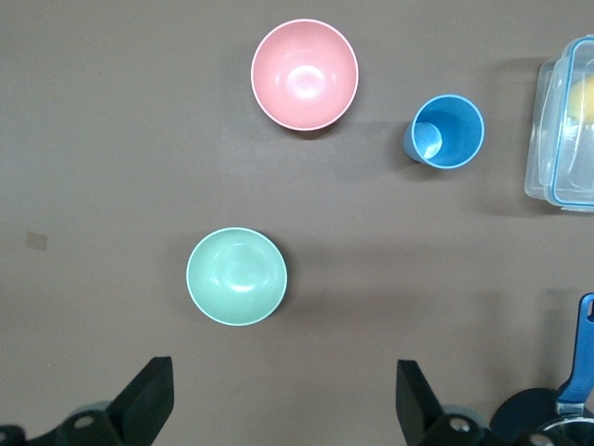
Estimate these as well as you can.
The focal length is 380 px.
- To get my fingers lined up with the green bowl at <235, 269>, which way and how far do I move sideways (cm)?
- 10.0cm left
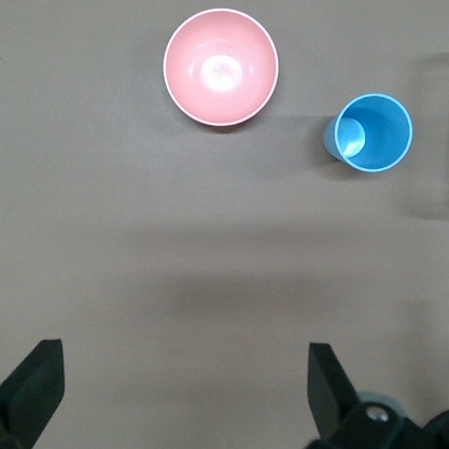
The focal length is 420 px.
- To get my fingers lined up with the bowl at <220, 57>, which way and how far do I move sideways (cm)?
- 1.8cm right
